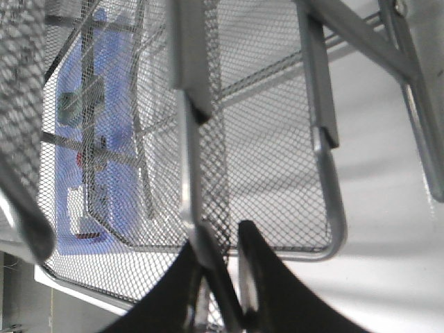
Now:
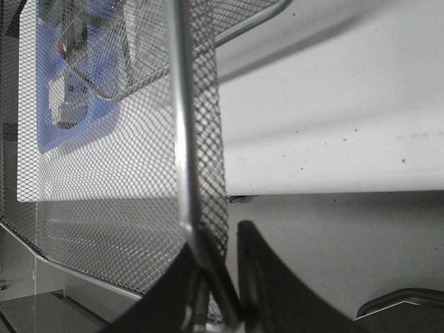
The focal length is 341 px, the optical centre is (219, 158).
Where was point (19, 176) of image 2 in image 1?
out of view
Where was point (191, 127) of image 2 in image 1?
moved
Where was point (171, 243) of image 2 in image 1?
out of view
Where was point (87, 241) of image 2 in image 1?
out of view
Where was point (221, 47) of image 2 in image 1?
hidden
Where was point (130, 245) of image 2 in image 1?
out of view
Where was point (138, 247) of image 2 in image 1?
out of view
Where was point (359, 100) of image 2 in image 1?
out of view
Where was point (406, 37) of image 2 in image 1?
out of view
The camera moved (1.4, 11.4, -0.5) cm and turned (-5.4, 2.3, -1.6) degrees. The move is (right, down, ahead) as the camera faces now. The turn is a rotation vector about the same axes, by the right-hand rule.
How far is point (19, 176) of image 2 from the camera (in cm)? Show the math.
Match in image 1: out of view, so can't triangulate
Depth by eye ≈ 29.0 cm
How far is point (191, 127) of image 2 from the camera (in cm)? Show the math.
Match in image 1: it moved, so can't triangulate
Depth by eye ≈ 8.9 cm
